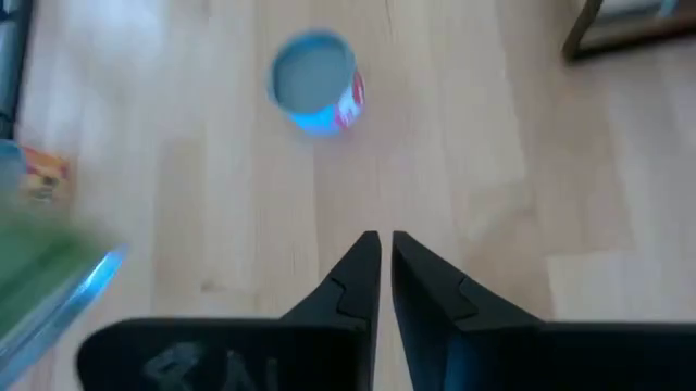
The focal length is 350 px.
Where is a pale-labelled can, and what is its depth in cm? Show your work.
Pixel: (315, 79)
Opposite edges: (283, 47), (357, 117)
Span in pixels = √((357 - 283)² + (117 - 47)²) = 102 px
Actual span ≈ 7.5 cm
Depth = focal length · actual span / span in pixels = 350 · 7.5 / 102 = 25.7 cm
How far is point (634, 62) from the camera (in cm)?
21.3
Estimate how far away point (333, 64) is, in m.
0.247
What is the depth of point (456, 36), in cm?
25.1
